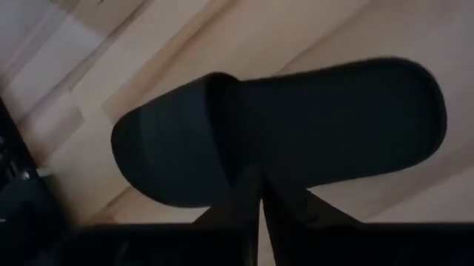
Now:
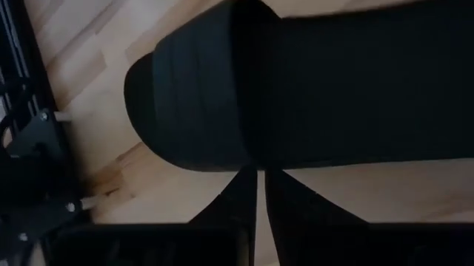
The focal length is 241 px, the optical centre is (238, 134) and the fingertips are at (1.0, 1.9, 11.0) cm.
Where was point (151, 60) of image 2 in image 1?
[138, 117]
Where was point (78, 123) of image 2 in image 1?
[61, 176]
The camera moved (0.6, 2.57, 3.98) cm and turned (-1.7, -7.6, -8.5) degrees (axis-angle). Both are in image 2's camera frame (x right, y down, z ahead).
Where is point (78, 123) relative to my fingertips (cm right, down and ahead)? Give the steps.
Same point in image 1: (61, 176)
Lens distortion: small
Without the rotation = (61, 176) rotated by (1.7, 7.6, 8.5) degrees = (103, 143)
Shift in x = 103 - 78 = 25 px
Pixels from centre = 103 - 238 = -135 px
Depth = (focal length * move right - pixels from centre * move ahead) / shift = (241 * 0.6 - (-135) * 3.98) / 25 = (144.6 - (-537.3)) / 25 = 681.9 / 25 = 27.3 cm
Right of the camera: about -18.3 cm
Down from the camera: about -1.3 cm
Offset = (right, down, depth) - fingertips = (-18.3, -1.3, 27.3) - (1.0, 1.9, 11.0) = (-19.3, -3.2, 16.3) cm
Between the fingers? no
